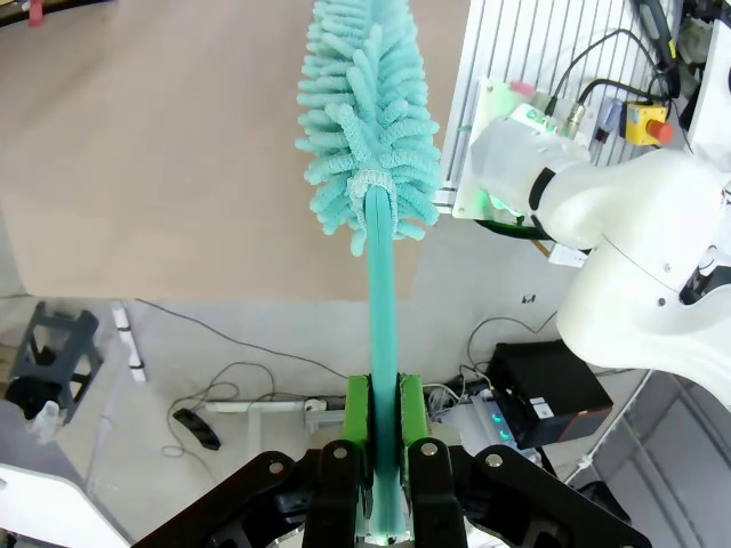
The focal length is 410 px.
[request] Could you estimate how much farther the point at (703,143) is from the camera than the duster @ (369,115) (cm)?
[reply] 41.1 cm.
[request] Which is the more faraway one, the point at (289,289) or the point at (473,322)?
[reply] The point at (473,322).
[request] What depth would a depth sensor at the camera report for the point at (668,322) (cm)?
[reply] 34.3 cm.
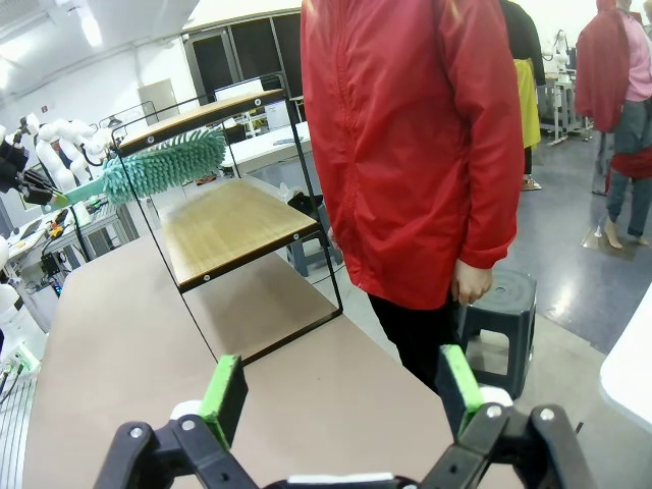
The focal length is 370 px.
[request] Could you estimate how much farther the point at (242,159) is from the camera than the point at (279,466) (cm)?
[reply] 145.5 cm.
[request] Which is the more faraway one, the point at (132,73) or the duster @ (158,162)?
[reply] The point at (132,73).
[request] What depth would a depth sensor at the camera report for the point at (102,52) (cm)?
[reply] 424.5 cm.
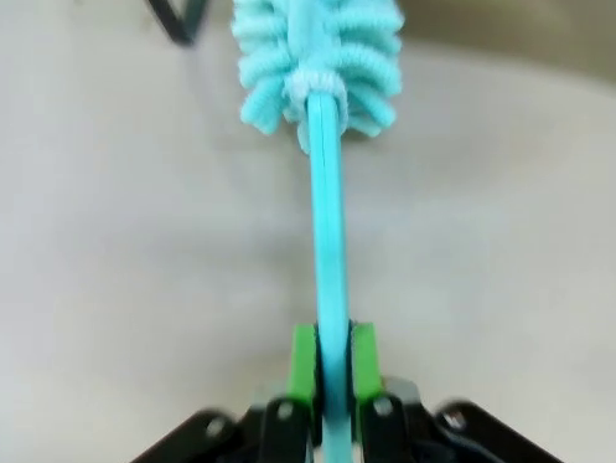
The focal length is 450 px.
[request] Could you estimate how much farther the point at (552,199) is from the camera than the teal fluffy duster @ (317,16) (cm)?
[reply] 7.4 cm.
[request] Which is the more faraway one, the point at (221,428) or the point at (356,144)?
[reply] The point at (356,144).
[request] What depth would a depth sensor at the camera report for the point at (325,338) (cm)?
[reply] 13.7 cm.
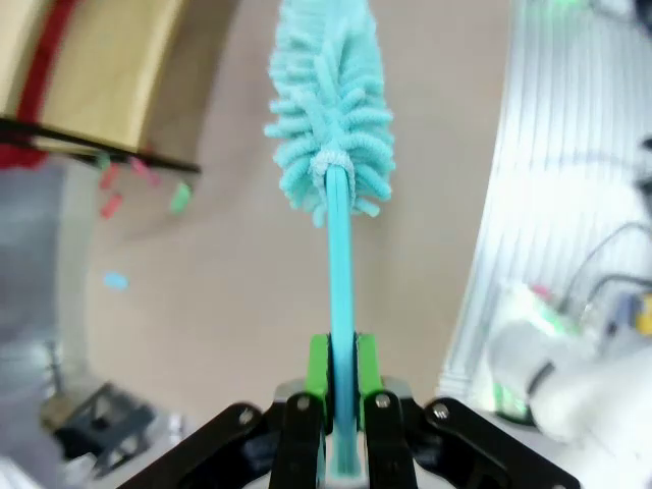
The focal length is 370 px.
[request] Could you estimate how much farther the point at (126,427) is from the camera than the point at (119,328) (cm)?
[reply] 87.5 cm.
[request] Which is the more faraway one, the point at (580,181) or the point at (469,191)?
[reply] The point at (580,181).
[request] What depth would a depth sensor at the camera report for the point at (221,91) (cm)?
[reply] 49.3 cm.
